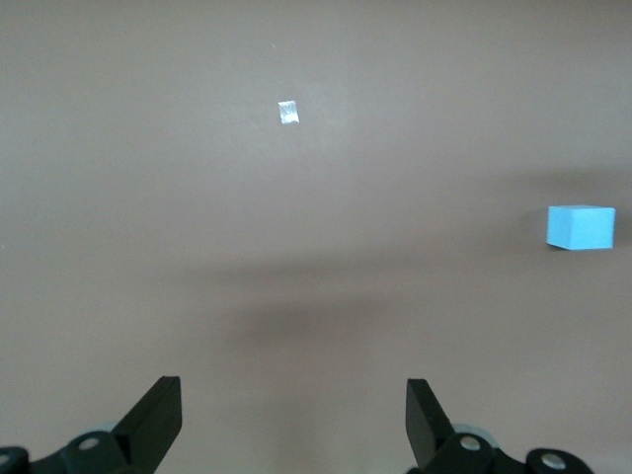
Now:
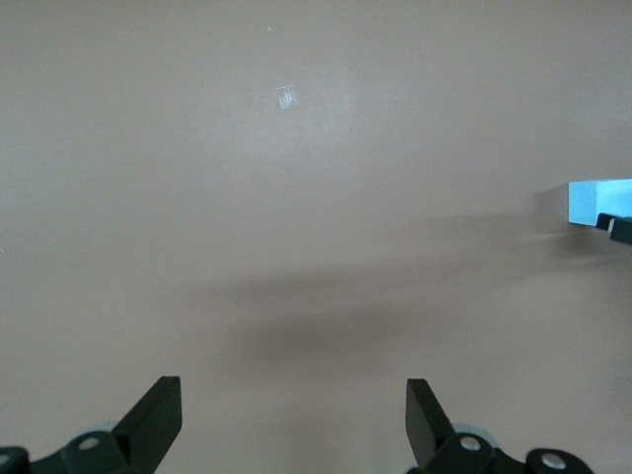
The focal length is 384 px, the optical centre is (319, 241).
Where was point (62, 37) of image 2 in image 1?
[70, 42]
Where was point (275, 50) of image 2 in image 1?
[278, 67]
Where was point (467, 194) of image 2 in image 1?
[454, 212]
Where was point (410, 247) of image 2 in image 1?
[398, 260]
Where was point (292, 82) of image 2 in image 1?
[294, 98]
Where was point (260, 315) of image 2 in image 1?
[253, 319]
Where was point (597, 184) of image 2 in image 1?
[573, 211]
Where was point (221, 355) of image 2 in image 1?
[214, 356]
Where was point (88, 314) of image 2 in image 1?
[86, 312]
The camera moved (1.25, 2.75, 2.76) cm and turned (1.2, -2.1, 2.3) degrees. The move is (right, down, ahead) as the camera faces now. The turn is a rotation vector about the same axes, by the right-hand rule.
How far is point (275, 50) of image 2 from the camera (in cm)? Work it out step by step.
Same point in image 1: (278, 67)
Lens distortion: small
Without the rotation = (278, 67) rotated by (-1.2, 2.1, -2.3) degrees = (286, 79)
Parallax in y = 79 − 50 = 29 px
Pixels from centre = 79 − 241 = -162 px
Depth = (focal length × move down − pixels from centre × move ahead) ÷ parallax = (384 × 2.75 − (-162) × 2.76) ÷ 29 = (1056 − (-447.12)) ÷ 29 = 1503.12 ÷ 29 = 51.8 cm
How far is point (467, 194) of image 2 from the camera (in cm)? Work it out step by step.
Same point in image 1: (454, 212)
Lens distortion: small
Without the rotation = (454, 212) rotated by (-1.2, 2.1, -2.3) degrees = (469, 214)
Parallax in y = 214 − 194 = 20 px
Pixels from centre = 214 − 241 = -27 px
Depth = (focal length × move down − pixels from centre × move ahead) ÷ parallax = (384 × 2.75 − (-27) × 2.76) ÷ 20 = (1056 − (-74.52)) ÷ 20 = 1130.52 ÷ 20 = 56.5 cm
